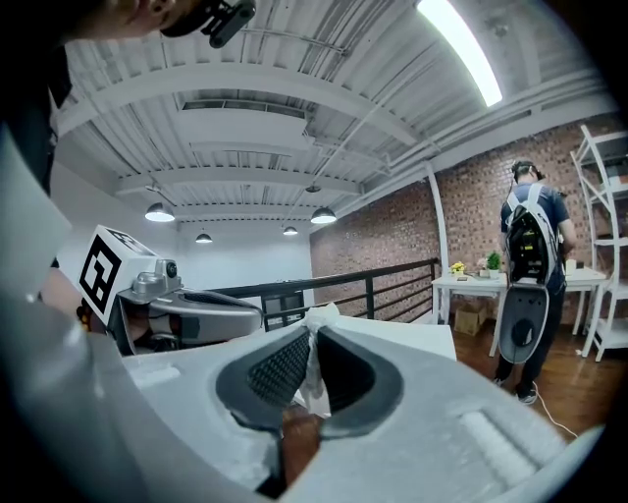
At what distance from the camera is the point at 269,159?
2.377 m

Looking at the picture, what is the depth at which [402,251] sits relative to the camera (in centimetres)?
268.4

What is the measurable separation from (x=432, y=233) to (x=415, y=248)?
416 mm

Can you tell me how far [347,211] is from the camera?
4.204m

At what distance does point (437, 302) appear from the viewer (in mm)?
1382

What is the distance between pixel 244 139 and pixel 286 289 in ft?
6.025

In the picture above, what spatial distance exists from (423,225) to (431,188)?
26.17 inches

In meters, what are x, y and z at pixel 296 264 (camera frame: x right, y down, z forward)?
(-0.753, 0.537, 6.033)

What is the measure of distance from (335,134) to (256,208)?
10.760ft

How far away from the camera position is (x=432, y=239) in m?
2.131

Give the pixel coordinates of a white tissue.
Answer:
(312,364)

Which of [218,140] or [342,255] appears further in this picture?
[342,255]

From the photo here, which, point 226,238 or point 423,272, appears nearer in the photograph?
point 423,272

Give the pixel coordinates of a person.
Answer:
[554,212]

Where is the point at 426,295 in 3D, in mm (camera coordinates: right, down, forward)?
(1992, 780, 2239)

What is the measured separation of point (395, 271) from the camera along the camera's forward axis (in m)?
1.577

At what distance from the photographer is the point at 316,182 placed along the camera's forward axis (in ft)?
9.977

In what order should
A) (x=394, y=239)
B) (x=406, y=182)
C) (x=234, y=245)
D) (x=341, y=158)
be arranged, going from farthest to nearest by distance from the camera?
1. (x=234, y=245)
2. (x=394, y=239)
3. (x=406, y=182)
4. (x=341, y=158)

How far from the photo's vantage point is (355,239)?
13.017ft
